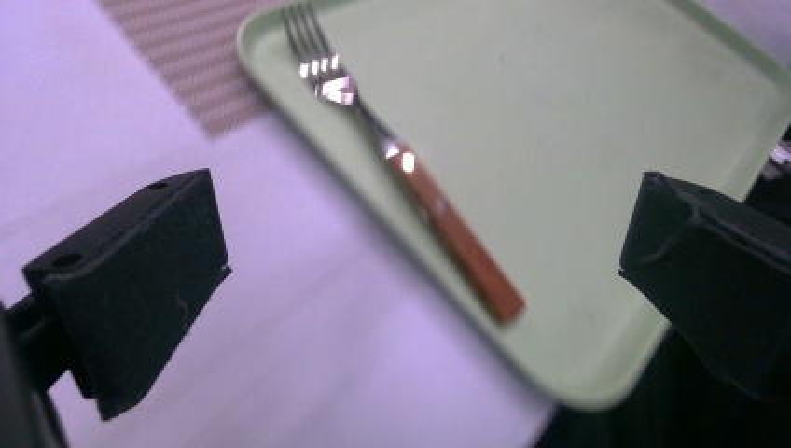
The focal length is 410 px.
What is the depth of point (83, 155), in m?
0.178
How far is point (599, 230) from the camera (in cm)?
22.5
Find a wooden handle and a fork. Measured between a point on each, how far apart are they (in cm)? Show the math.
Wooden handle: pixel (504, 303), depth ≈ 18.8 cm
Fork: pixel (331, 81), depth ≈ 23.1 cm
Difference in the image plane ≈ 14.7 cm
Depth difference = 23.1 − 18.8 = 4.3 cm
Straight-line distance = √(difference in the image plane² + depth difference²) = √(14.7² + 4.3²) = 15.3 cm
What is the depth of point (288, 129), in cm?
21.2
